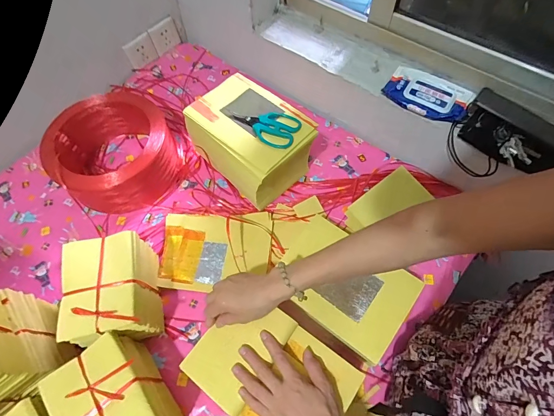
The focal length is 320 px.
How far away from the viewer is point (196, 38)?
1.029m

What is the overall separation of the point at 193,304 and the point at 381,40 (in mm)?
688

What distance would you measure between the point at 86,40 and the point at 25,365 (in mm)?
914

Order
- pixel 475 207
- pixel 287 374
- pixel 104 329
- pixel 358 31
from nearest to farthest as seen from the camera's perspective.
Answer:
pixel 475 207
pixel 287 374
pixel 104 329
pixel 358 31

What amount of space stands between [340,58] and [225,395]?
71.0 cm

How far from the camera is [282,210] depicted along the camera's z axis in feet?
2.372

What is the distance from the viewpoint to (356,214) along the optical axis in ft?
2.210

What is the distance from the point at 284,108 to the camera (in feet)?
2.182

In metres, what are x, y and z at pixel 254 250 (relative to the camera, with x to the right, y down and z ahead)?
(-0.048, 0.089, 0.679)

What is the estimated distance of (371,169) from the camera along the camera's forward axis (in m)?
0.751

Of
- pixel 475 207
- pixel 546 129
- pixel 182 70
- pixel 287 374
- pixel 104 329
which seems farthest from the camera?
pixel 182 70

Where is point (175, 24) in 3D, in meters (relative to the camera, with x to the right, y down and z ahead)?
(-0.308, -0.554, 0.980)

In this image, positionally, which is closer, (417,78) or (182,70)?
(417,78)

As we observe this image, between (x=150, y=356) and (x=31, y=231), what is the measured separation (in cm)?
41.7

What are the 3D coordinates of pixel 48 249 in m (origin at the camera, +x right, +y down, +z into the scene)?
(-0.499, 0.091, 0.709)

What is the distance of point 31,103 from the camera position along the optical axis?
1059 millimetres

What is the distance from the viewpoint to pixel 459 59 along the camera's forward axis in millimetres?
634

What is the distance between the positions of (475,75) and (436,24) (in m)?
0.124

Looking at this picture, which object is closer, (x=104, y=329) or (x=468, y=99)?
(x=104, y=329)

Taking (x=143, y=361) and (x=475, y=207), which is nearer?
(x=475, y=207)

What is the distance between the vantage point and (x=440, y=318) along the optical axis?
0.498 metres

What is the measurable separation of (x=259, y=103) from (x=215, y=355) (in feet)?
1.584

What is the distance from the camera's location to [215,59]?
38.04 inches
